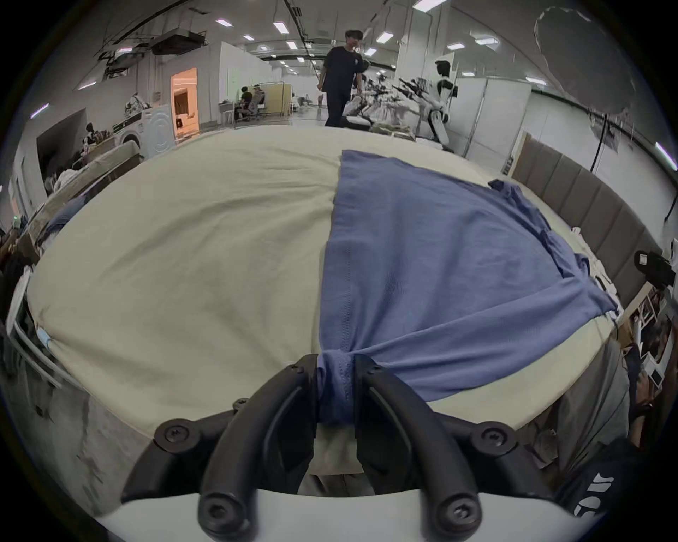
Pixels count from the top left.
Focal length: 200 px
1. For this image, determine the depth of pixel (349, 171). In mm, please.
307mm
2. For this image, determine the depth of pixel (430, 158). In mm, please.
563mm
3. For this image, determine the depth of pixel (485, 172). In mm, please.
693mm
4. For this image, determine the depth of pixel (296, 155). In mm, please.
365mm
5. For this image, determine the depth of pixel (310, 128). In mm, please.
727mm
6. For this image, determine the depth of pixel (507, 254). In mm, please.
215mm
